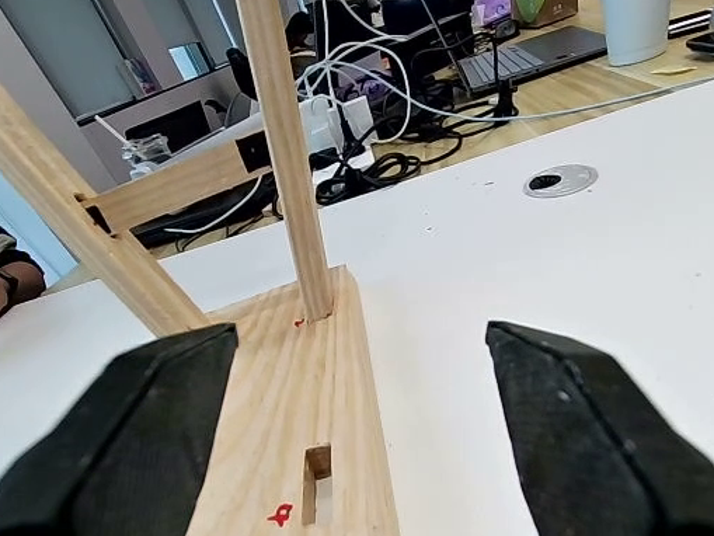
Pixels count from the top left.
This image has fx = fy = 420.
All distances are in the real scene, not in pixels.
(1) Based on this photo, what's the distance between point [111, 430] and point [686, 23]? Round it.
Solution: 34 inches
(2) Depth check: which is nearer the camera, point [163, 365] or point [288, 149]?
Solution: Point [163, 365]
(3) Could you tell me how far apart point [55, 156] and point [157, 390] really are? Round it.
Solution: 10 inches
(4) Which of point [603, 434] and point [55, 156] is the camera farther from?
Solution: Point [55, 156]
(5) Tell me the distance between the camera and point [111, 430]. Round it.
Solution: 2 inches
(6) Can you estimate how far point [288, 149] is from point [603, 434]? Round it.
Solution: 9 inches
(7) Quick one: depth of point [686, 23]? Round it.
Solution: 25 inches
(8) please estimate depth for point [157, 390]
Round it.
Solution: 3 inches
